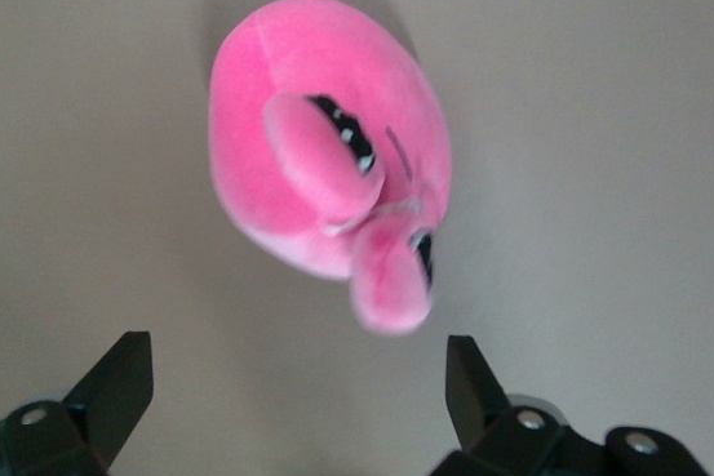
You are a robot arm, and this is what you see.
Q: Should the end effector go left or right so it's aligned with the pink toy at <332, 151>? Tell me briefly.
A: Right, I think.
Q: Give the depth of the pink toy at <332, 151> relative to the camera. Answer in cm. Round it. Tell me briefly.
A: The pink toy at <332, 151> sits about 19 centimeters away.
